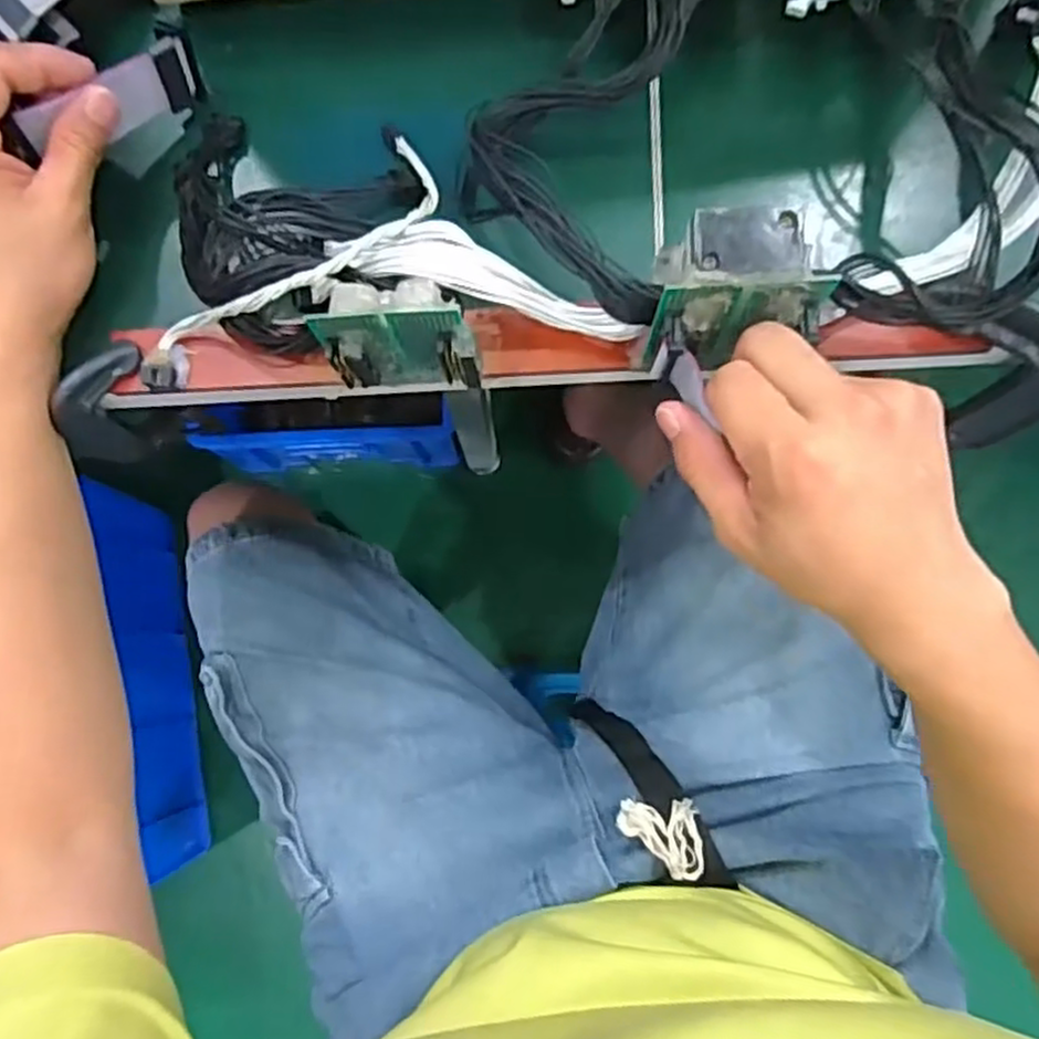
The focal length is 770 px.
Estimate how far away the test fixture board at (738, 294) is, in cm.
29.8
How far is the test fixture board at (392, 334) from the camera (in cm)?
33.7
